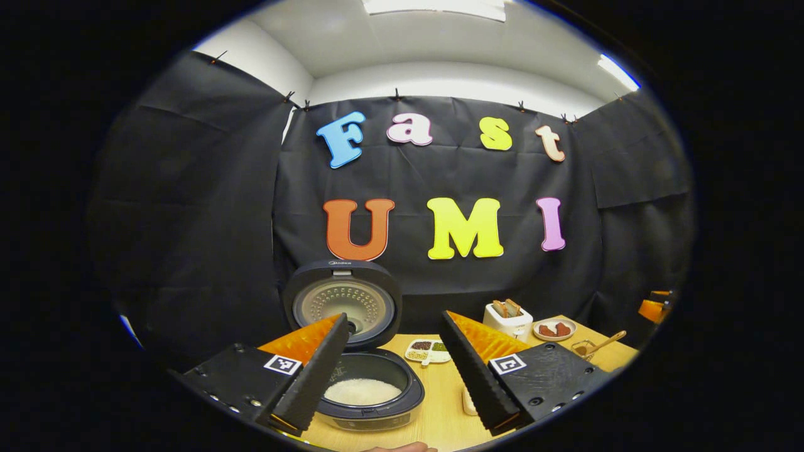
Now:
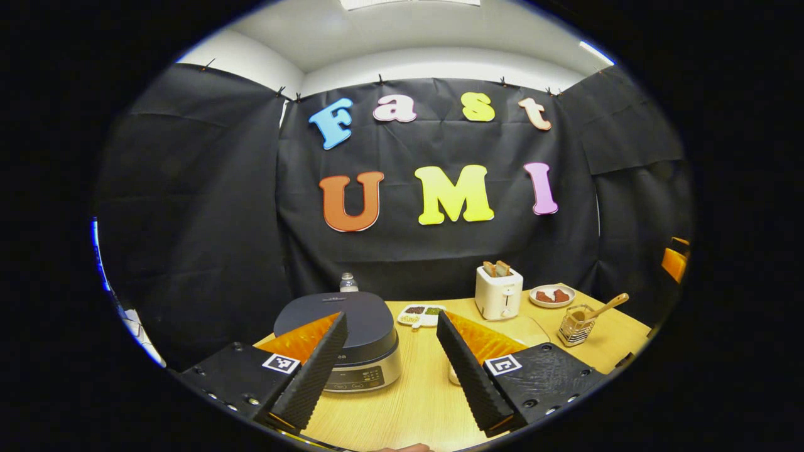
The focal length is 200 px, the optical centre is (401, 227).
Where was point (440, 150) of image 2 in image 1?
[454, 180]
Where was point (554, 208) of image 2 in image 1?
[561, 245]
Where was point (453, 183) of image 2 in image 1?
[466, 217]
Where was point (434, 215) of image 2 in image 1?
[445, 249]
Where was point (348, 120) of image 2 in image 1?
[359, 138]
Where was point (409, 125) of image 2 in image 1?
[423, 149]
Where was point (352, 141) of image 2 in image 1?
[362, 162]
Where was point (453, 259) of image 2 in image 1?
[459, 294]
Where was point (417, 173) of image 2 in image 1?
[429, 204]
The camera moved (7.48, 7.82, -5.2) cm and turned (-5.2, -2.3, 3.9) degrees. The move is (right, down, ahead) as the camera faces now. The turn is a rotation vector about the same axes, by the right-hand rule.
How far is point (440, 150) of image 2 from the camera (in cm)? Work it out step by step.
Match in image 1: (454, 180)
Lens distortion: too large to triangulate
Depth ≈ 90.7 cm
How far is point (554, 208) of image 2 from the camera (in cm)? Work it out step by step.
Match in image 1: (561, 245)
Lens distortion: too large to triangulate
Depth ≈ 81.6 cm
